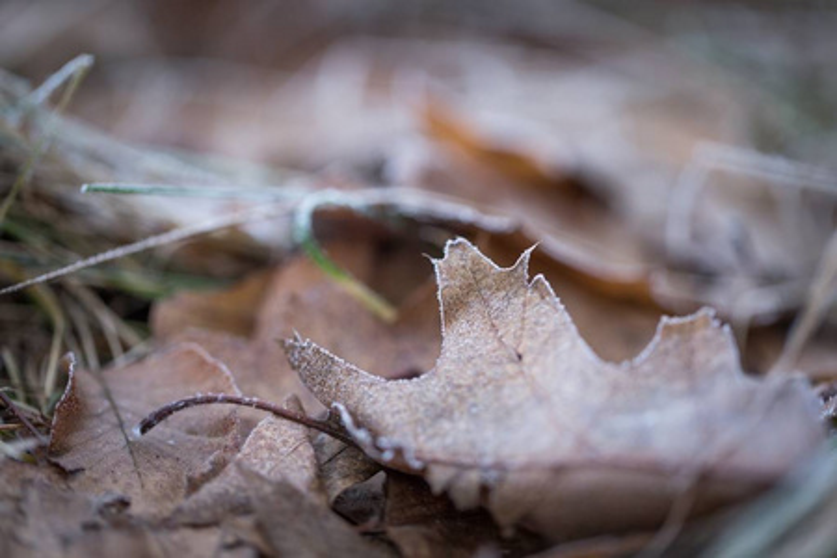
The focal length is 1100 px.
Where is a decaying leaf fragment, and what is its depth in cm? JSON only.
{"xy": [566, 411], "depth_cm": 21.0}
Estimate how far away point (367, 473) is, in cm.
22.8
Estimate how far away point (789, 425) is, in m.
0.197
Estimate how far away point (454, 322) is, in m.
0.233
